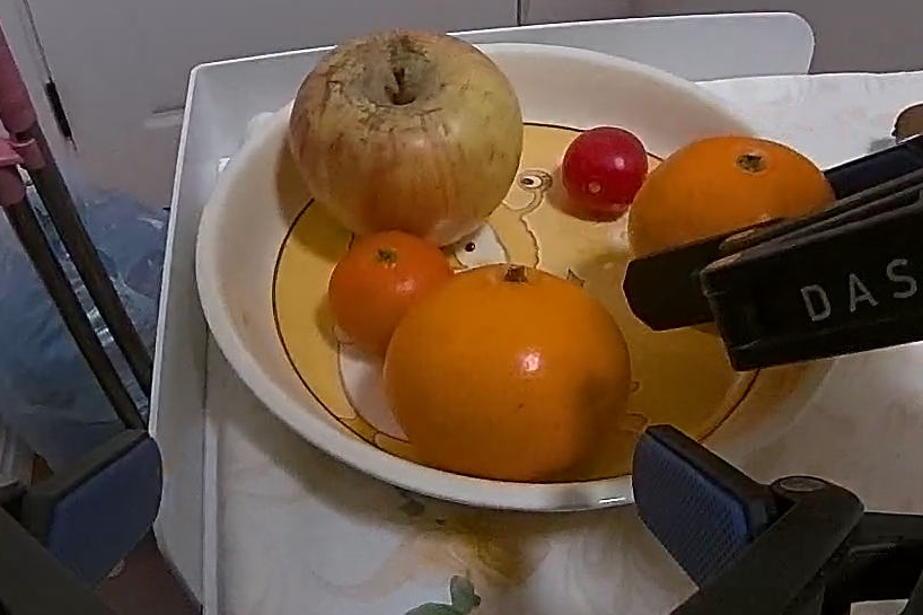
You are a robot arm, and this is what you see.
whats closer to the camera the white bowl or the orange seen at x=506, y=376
orange
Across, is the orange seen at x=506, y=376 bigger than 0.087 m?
no
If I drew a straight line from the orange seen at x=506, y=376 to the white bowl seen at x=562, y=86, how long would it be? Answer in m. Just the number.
0.169
